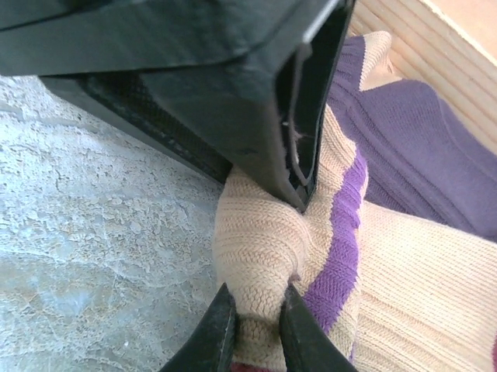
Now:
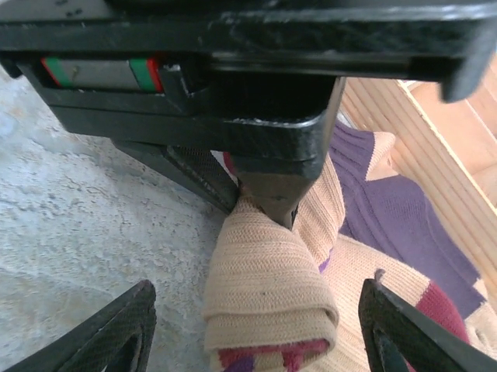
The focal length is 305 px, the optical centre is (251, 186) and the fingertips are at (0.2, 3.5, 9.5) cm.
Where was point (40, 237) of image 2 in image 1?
out of view
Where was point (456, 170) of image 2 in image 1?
[473, 55]
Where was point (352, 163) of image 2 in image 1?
[340, 74]
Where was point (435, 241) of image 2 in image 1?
[459, 148]
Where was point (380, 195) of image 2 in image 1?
[381, 105]
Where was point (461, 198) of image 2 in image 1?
[485, 89]
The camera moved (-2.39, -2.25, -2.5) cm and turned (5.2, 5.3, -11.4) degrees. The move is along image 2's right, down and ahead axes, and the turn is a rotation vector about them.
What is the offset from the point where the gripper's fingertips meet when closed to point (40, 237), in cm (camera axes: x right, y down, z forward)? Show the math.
Match in image 1: out of view, so can't triangulate
Depth ≈ 10.9 cm
Right of the camera = (x - centre x) · depth / focal length = (40 - 251) · 10.9 / 305 = -7.5 cm
Down from the camera = (y - centre y) · depth / focal length = (237 - 186) · 10.9 / 305 = 1.8 cm
From the fingertips = (right, down, depth) - fingertips = (-7.5, 1.8, 10.9) - (0.2, 3.5, 9.5) = (-7.7, -1.7, 1.4) cm
Between the fingers? no
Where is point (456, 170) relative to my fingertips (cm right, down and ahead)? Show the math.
Match in image 1: (473, 55)
Lens distortion: small
With the camera's turn undone = (473, 55) rotated by (-5.2, -5.3, 11.4) degrees = (444, 132)
Shift in y = 132 - 170 = -38 px
Pixels from centre = 132 - 186 = -54 px
Depth = (focal length · move down - pixels from centre · move ahead) / shift = (305 · (-2.25) - (-54) · (-2.5)) / (-38) = (-686.25 - 135) / (-38) = -821.25 / (-38) = 21.6 cm
Right of the camera ≈ 14.7 cm
Down from the camera ≈ -1.2 cm
From the fingertips = (right, down, depth) - fingertips = (14.7, -1.2, 21.6) - (0.2, 3.5, 9.5) = (14.5, -4.7, 12.1) cm
Between the fingers? no
